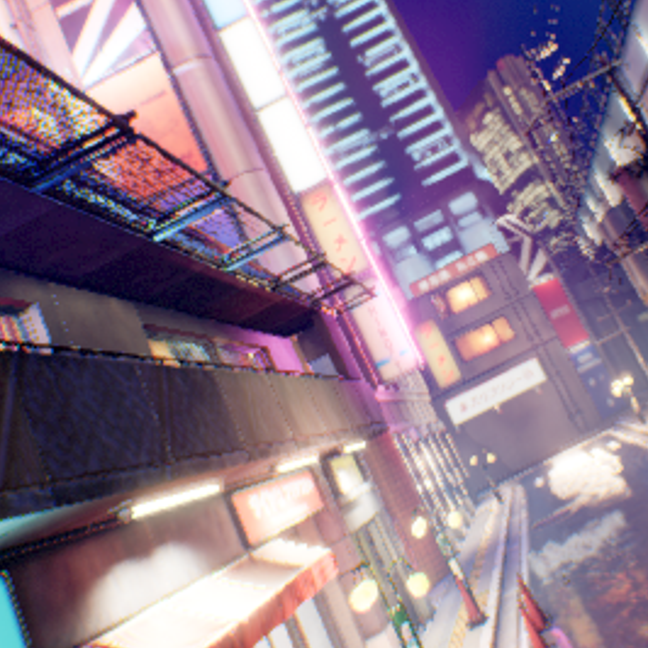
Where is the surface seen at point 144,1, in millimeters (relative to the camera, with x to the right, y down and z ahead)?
(-6020, -11170, 26396)

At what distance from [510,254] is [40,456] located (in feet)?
145

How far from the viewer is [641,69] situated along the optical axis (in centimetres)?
2278

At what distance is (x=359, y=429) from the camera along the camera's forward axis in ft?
53.1

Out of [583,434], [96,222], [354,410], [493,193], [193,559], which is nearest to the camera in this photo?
[96,222]

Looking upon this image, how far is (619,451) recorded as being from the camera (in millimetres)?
31130

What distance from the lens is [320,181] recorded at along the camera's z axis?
26.0m

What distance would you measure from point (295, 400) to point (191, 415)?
4159mm

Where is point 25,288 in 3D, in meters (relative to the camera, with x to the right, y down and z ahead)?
(-3.41, -0.49, 9.58)

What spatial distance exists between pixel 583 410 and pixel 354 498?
32.2 m

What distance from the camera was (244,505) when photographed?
463 inches

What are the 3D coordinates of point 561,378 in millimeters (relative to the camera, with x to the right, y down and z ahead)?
(14294, 3057, 45684)

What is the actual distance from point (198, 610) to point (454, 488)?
87.7ft

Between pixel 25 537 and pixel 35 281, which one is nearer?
pixel 25 537

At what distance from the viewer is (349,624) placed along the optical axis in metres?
14.8

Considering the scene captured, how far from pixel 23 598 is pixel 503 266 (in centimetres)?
4280

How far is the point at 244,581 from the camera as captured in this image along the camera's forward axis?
1022 cm

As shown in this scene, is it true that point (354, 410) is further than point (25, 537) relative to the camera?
Yes

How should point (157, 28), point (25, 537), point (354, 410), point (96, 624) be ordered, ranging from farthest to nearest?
point (157, 28), point (354, 410), point (96, 624), point (25, 537)

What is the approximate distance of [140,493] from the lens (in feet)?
24.8

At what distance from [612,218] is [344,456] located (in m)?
22.5

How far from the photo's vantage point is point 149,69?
82.2ft
